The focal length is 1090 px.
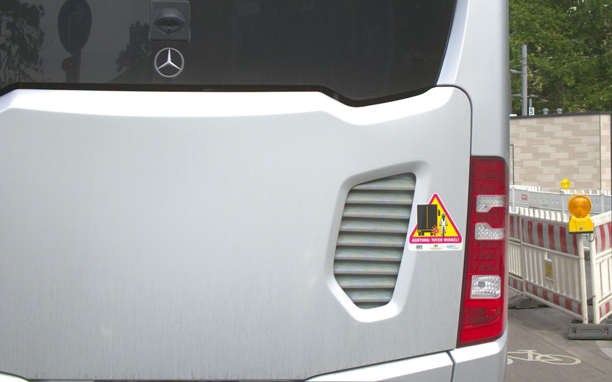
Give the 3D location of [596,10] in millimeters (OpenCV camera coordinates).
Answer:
(19216, -11590, 71827)

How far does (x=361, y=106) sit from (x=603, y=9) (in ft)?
236

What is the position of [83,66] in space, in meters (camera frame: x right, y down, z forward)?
(-0.76, -0.41, 3.76)

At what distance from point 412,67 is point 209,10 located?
2.42 ft

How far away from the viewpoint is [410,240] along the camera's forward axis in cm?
383

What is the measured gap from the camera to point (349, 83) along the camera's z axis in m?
3.79

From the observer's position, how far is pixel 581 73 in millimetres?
71546

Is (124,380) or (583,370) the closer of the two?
(124,380)

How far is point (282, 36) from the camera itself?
383 cm

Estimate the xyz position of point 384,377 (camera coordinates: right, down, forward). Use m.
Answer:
(0.29, 0.67, 3.86)

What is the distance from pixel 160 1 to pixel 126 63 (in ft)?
0.80

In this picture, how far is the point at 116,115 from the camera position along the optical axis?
378 cm

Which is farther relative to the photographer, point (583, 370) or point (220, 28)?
point (583, 370)

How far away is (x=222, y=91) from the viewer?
3820mm

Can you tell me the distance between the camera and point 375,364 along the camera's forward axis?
12.6 ft

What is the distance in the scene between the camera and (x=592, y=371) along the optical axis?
844cm

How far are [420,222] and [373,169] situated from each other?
0.35 m

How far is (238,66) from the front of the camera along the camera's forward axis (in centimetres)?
383

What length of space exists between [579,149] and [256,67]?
2517 cm

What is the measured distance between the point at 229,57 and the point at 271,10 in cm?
22
